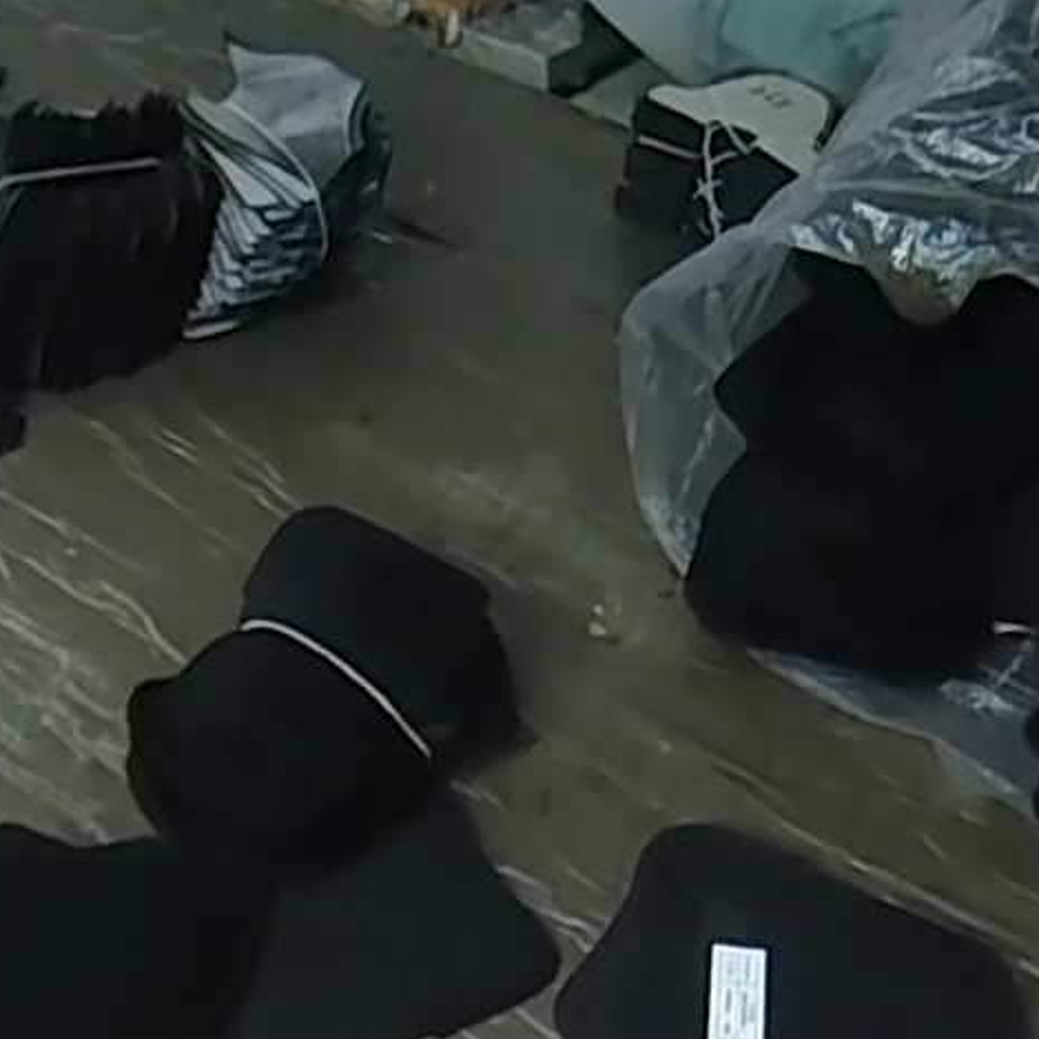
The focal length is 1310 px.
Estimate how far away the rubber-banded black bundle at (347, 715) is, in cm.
55.7
